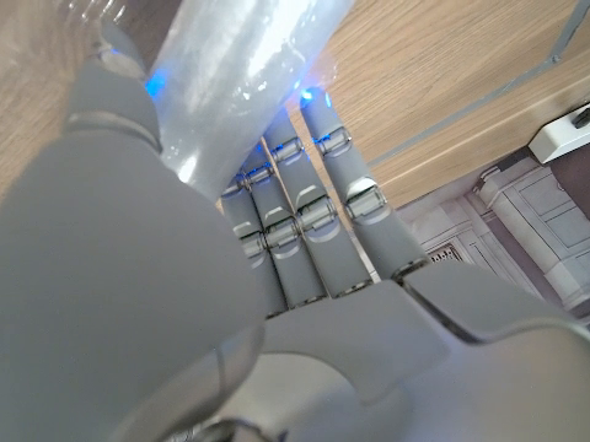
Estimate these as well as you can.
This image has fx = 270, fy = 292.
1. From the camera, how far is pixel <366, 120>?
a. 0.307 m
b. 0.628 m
a
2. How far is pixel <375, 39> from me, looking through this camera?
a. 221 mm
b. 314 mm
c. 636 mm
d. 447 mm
a
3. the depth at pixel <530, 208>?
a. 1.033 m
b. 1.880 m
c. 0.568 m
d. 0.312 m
c
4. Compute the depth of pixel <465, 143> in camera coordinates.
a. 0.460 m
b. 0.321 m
a
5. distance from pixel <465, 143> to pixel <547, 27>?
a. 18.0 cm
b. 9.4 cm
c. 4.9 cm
a
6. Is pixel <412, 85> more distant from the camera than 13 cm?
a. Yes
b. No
a
